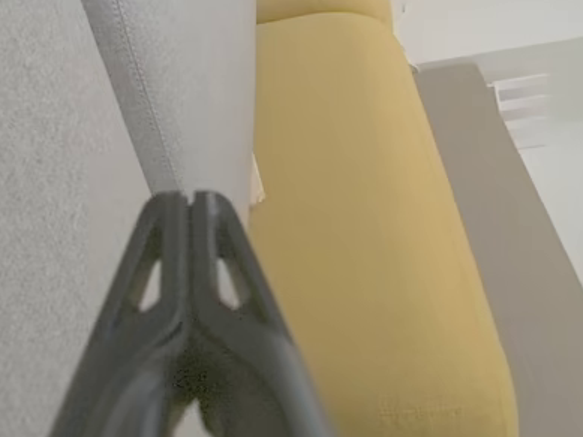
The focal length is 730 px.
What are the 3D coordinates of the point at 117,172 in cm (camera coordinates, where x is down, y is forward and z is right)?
(-2.6, 40.5, -9.8)

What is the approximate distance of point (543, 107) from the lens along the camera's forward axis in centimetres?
211.8

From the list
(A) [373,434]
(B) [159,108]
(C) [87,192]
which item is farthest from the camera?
(A) [373,434]

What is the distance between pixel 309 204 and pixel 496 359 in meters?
0.361

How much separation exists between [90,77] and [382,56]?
50.04 inches

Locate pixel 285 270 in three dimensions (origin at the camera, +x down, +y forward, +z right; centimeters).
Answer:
(7.3, 108.0, -1.1)

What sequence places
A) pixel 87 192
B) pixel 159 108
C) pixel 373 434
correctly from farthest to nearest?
1. pixel 373 434
2. pixel 159 108
3. pixel 87 192

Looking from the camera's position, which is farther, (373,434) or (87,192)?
(373,434)

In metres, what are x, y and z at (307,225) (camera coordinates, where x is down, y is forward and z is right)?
(0.009, 1.159, 0.023)

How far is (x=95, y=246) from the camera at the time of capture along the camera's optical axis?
13.54 inches

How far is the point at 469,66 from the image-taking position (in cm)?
208.3

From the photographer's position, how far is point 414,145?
4.380 feet

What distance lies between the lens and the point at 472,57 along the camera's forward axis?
2.096 m

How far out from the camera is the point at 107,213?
1.219 ft

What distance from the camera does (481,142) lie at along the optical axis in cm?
180.1

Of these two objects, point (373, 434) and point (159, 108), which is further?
point (373, 434)

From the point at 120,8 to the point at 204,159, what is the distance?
0.712 ft

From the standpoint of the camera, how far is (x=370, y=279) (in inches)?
41.54

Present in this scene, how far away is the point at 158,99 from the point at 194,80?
0.276 ft

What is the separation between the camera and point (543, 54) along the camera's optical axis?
209.6 cm

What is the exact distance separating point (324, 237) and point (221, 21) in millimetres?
378

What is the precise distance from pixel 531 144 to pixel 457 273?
1210 millimetres
